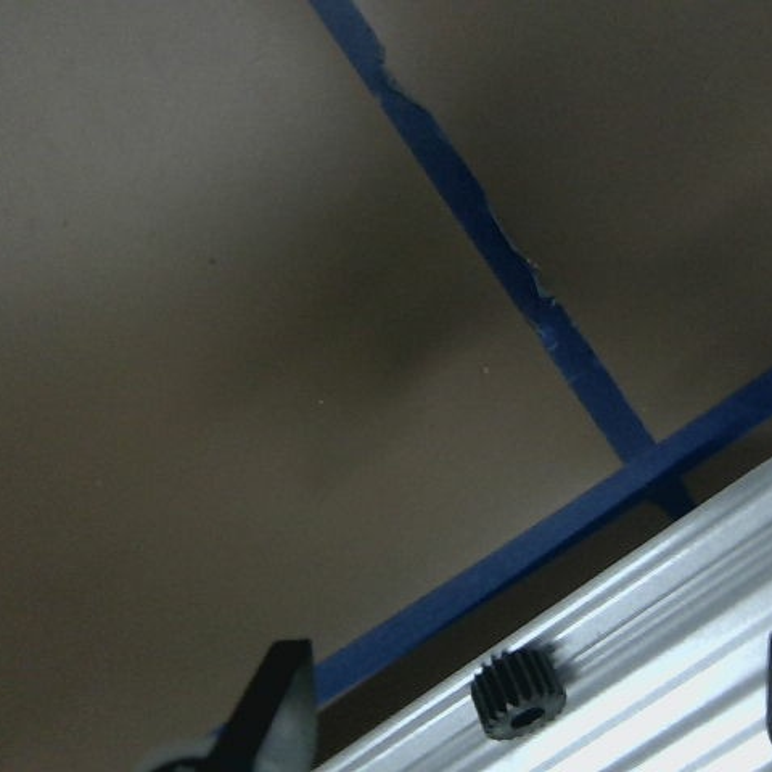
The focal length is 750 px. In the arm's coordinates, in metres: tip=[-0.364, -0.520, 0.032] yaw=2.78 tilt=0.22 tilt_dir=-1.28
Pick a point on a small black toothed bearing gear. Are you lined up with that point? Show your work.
Small black toothed bearing gear: at (518, 695)
Spot straight below the gripper: (545, 616)
Gap right in the image ~ -0.007 m
Gap up in the image ~ -0.015 m
Image right, in the arm's axes = (cos(yaw), sin(yaw)) = (cos(2.78), sin(2.78)) = (-0.935, 0.354)
Image up, in the arm's axes = (-sin(yaw), cos(yaw)) = (-0.354, -0.935)
Move = gap right * image right + gap up * image up = -0.007 * (-0.935, 0.354) + (-0.015) * (-0.354, -0.935) = (0.012, 0.012) m
New position = tip + move = (-0.364, -0.520) + (0.012, 0.012) = (-0.352, -0.508) m
Distance to move = sqrt(0.012**2 + 0.012**2) = 0.017 m
Lined up (within 0.02 m)? 0.017 < 0.02, so yes
